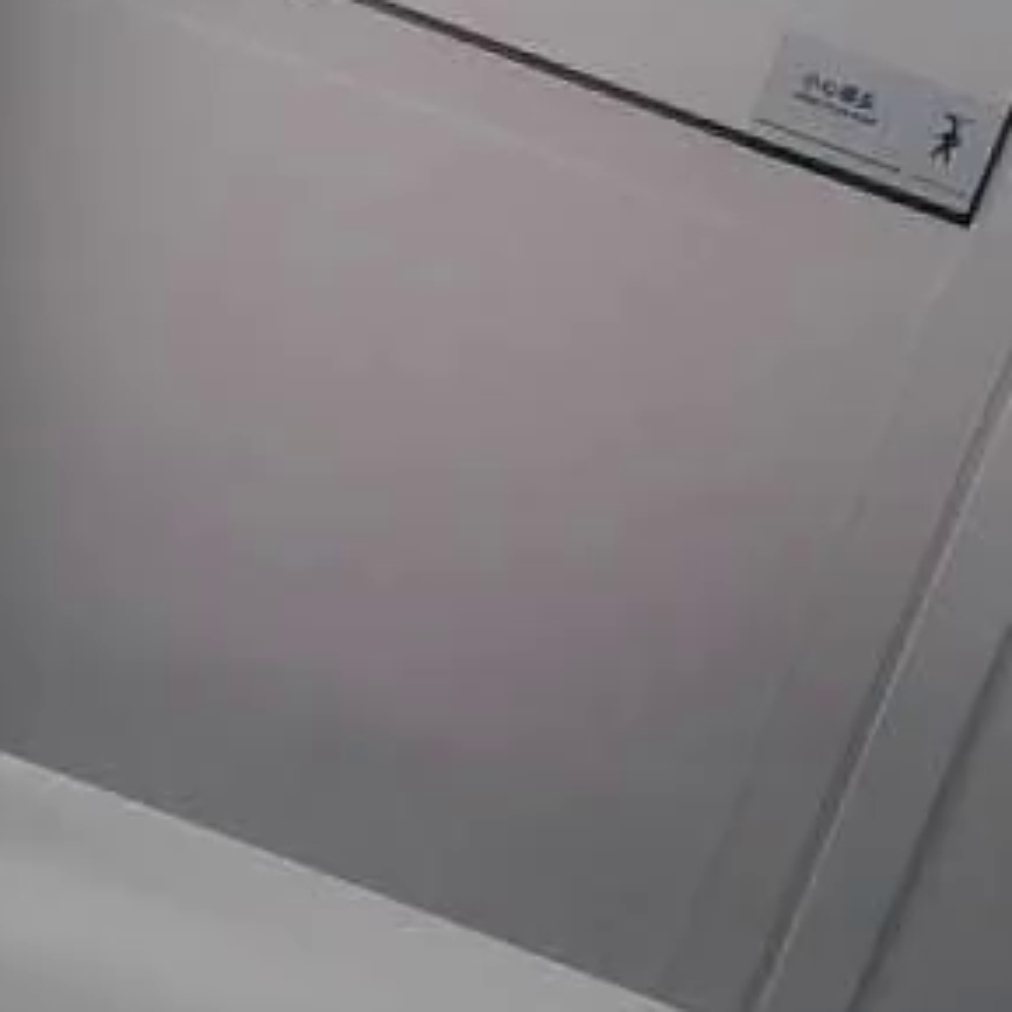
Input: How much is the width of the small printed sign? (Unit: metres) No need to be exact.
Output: Just about 0.06 meters.
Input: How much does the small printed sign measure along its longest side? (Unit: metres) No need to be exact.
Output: 0.13 meters end to end.
